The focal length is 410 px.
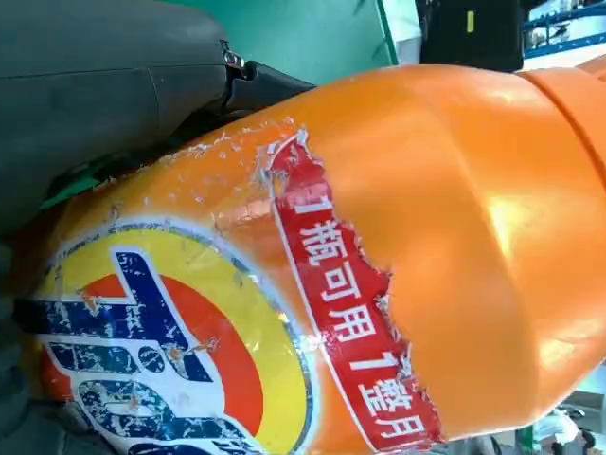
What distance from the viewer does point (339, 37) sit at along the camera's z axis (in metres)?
0.615

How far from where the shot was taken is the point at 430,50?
99.9 cm

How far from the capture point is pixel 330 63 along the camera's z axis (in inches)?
22.80

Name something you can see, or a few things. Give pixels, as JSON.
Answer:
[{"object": "labelled bottle", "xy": [411, 245]}]

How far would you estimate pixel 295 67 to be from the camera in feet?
1.592

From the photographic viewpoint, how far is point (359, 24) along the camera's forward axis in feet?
2.272

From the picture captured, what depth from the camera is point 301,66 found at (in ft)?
1.637
